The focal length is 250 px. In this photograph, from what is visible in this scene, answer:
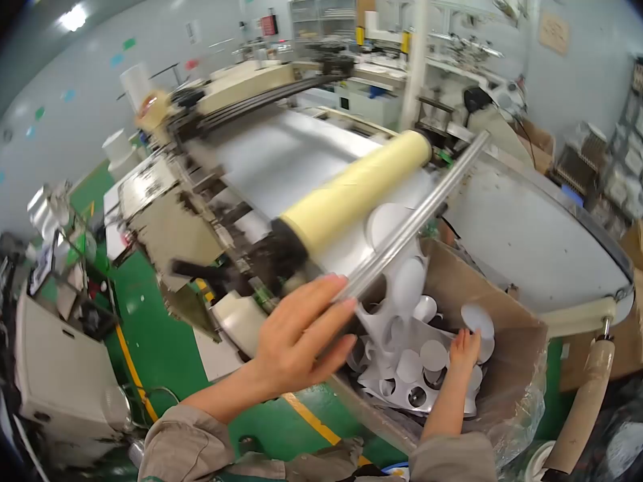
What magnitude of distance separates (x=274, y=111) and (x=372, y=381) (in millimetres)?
955

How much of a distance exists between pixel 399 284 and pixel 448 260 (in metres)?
0.340

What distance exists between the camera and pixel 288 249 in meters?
0.359

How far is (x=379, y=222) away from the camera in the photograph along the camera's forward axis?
447 mm

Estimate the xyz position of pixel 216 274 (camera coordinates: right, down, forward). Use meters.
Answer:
(-0.147, 0.047, 0.324)

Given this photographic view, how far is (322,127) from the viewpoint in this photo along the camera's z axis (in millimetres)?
678

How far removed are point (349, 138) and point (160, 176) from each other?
48.7 centimetres

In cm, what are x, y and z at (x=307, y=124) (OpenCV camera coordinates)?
(-4.5, -35.6, 69.7)

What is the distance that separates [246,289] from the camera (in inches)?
13.41

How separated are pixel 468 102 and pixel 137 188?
1304 mm

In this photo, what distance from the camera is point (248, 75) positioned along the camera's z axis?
0.671 m

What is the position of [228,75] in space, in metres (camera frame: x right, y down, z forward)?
(-0.339, -0.588, 0.695)

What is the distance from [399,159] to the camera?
445 mm

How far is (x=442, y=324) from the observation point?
34.46 inches

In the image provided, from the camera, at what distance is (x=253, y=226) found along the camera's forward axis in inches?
18.33

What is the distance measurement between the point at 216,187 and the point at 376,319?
20.83 inches

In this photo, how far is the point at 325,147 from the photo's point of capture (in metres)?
0.624
